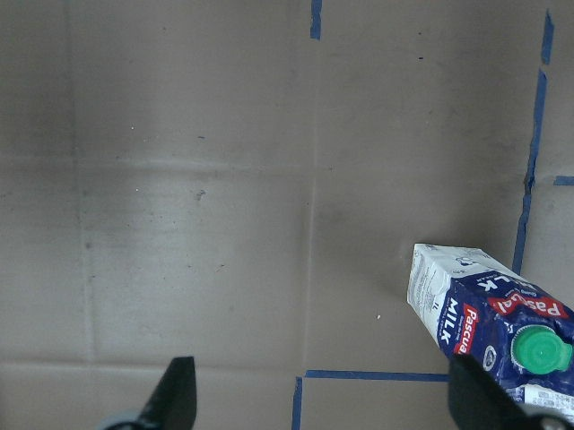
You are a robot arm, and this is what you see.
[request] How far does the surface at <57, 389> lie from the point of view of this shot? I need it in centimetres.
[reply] 49.4 centimetres
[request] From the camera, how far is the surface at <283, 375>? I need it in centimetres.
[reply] 49.0 centimetres
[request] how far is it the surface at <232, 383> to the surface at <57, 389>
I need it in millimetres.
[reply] 209 millimetres
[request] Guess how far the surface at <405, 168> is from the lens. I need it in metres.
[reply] 0.446 metres
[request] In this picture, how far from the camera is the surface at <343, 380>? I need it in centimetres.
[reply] 49.1 centimetres
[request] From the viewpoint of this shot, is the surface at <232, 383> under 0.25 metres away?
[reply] nope
